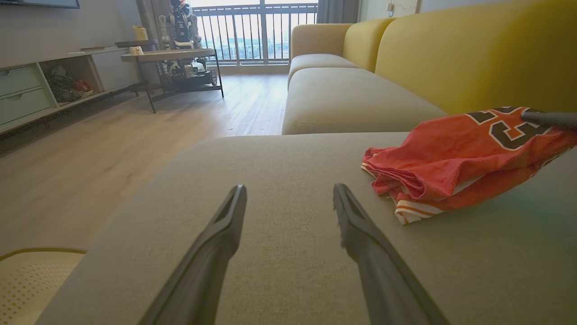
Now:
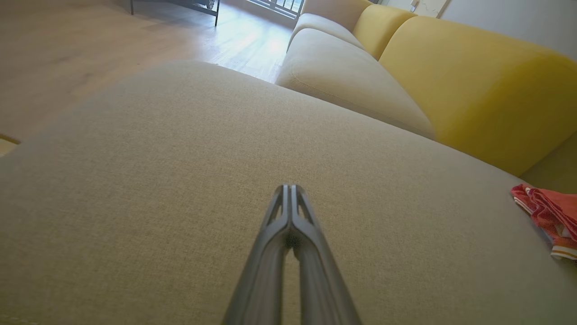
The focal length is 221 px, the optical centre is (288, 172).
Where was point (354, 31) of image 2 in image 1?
[344, 54]
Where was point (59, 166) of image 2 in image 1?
[109, 270]
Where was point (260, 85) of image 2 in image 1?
[262, 142]
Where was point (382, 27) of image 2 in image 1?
[367, 41]
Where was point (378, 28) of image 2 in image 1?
[364, 43]
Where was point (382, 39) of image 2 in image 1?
[371, 52]
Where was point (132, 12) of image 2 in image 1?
[154, 111]
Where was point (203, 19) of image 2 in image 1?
[212, 95]
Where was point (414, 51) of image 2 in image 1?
[404, 52]
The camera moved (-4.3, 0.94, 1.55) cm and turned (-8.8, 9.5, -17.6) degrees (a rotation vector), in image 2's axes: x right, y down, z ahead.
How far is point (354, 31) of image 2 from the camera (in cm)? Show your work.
In image 1: (344, 54)
Lens distortion: small
Corrected for the turn = (344, 54) rotated by (8.8, -9.5, 17.6) degrees = (350, 32)
Shift in x = 350 − 354 = -4 px, too small to triangulate
Depth by eye ≈ 233.8 cm
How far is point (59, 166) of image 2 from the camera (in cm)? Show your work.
In image 1: (109, 270)
Lens distortion: too large to triangulate
Depth by eye ≈ 18.5 cm
